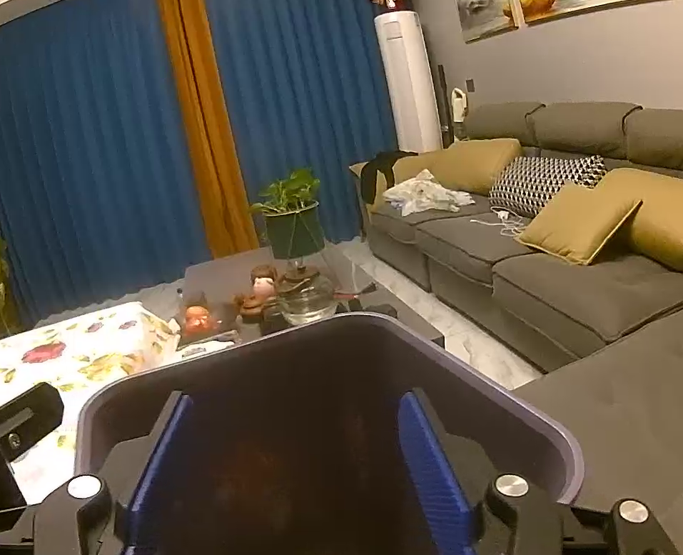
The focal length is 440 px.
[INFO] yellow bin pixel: Not found
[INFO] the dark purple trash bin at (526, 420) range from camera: 0.2 m
